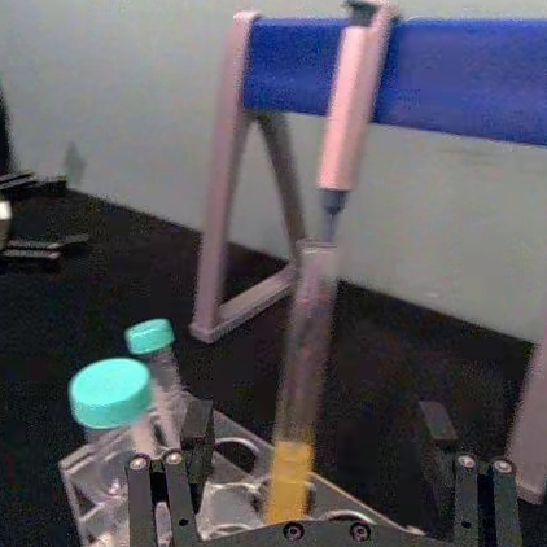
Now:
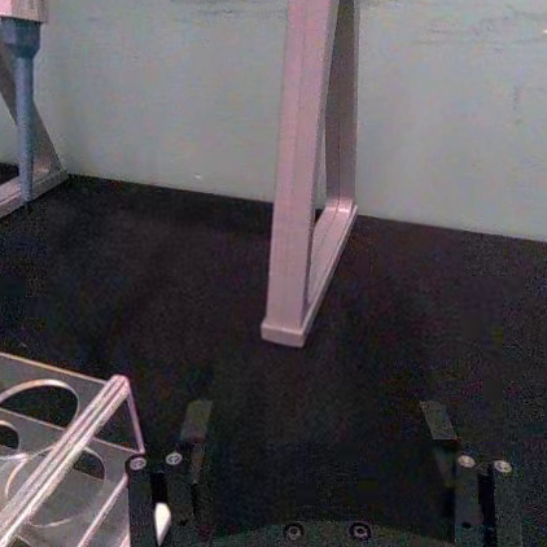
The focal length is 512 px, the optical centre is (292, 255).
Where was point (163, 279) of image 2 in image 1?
[402, 397]
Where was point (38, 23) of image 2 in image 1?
[348, 191]
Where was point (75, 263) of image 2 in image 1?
[327, 365]
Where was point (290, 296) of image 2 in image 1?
[532, 453]
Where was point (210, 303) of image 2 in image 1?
hidden
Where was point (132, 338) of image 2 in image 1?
[377, 453]
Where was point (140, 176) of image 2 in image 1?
[378, 284]
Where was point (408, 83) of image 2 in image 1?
out of view
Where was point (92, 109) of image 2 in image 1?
[348, 223]
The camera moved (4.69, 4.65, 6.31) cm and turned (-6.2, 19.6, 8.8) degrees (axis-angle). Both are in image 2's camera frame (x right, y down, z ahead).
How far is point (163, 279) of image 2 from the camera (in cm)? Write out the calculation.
Same point in image 1: (402, 397)
Lens distortion: small
Corrected for the turn = (402, 397) rotated by (6.2, -19.6, -8.8) degrees = (240, 332)
Shift in x = 240 - 163 = 77 px
Pixels from centre = 240 - 292 = -52 px
Depth = (focal length * move right - pixels from centre * move ahead) / shift = (512 * 4.69 - (-52) * 6.31) / 77 = (2401.28 - (-328.12)) / 77 = 2729.4 / 77 = 35.4 cm
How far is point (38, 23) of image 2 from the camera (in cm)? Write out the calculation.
Same point in image 1: (348, 191)
Lens distortion: small
Corrected for the turn = (348, 191) rotated by (6.2, -19.6, -8.8) degrees = (155, 137)
Shift in x = 155 - 38 = 117 px
Pixels from centre = 155 - 292 = -137 px
Depth = (focal length * move right - pixels from centre * move ahead) / shift = (512 * 4.69 - (-137) * 6.31) / 117 = (2401.28 - (-864.47)) / 117 = 3265.75 / 117 = 27.9 cm
